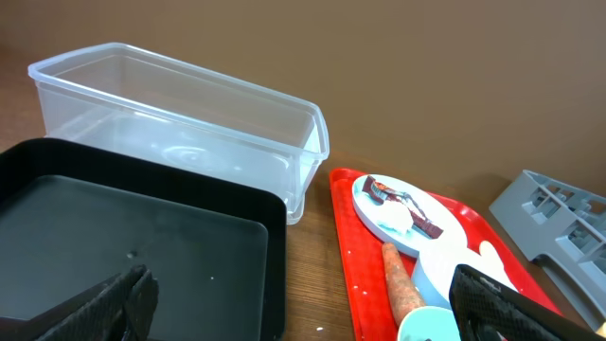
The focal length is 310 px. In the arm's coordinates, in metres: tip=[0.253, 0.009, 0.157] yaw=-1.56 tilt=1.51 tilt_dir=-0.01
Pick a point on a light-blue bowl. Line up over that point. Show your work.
Light-blue bowl: at (428, 323)
Going straight down, the gripper lands: below the image
Offset right in the image: about 0.163 m
Offset up in the image: about 0.102 m
Image right, in the arm's axes = (cos(yaw), sin(yaw)) = (cos(-1.56), sin(-1.56)) = (0.011, -1.000)
Image up, in the arm's axes = (-sin(yaw), cos(yaw)) = (1.000, 0.011)
Move = offset right * image right + offset up * image up = 0.163 * (0.011, -1.000) + 0.102 * (1.000, 0.011) = (0.104, -0.162) m
Goal = tip + move = (0.253, 0.009) + (0.104, -0.162) = (0.357, -0.153) m
Length of the move = sqrt(0.104^2 + (-0.162)^2) = 0.193 m
Lined up to begin with (within 0.02 m)? 0.193 >= 0.02, so no
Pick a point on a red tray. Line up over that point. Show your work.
Red tray: at (358, 242)
Going straight down, the gripper lands: below the image
Offset right in the image: about 0.133 m
Offset up in the image: about 0.234 m
Image right, in the arm's axes = (cos(yaw), sin(yaw)) = (cos(-1.56), sin(-1.56)) = (0.011, -1.000)
Image up, in the arm's axes = (-sin(yaw), cos(yaw)) = (1.000, 0.011)
Move = offset right * image right + offset up * image up = 0.133 * (0.011, -1.000) + 0.234 * (1.000, 0.011) = (0.235, -0.130) m
Goal = tip + move = (0.253, 0.009) + (0.235, -0.130) = (0.488, -0.121) m
Length of the move = sqrt(0.235^2 + (-0.130)^2) = 0.269 m
Lined up to begin with (within 0.02 m)? 0.269 >= 0.02, so no
